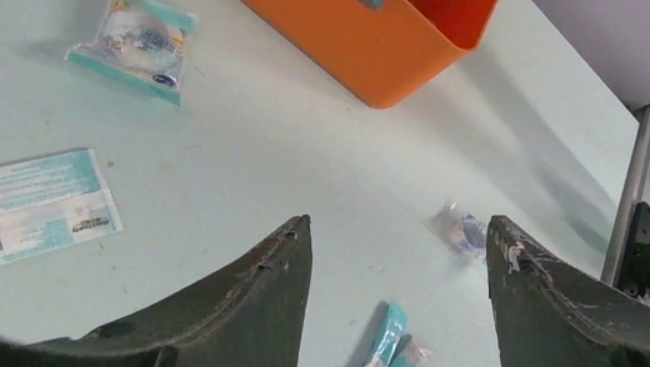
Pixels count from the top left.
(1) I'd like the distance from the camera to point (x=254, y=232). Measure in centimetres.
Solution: 42.0 centimetres
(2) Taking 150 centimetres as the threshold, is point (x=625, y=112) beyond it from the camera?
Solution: nope
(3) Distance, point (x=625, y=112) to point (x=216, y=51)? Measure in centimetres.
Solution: 62.0 centimetres
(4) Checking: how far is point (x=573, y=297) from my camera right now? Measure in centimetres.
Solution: 8.3 centimetres
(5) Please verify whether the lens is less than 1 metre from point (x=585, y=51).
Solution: yep
